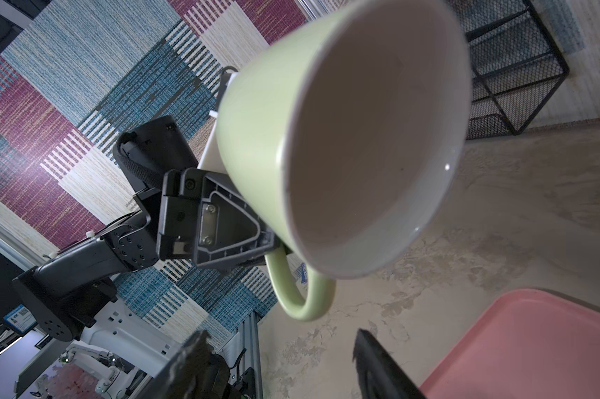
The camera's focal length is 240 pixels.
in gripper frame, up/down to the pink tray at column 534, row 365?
Should be 6 inches down.

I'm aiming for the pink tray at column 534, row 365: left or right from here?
Should be right.

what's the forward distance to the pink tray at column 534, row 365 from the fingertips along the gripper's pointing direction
Still 3 inches.

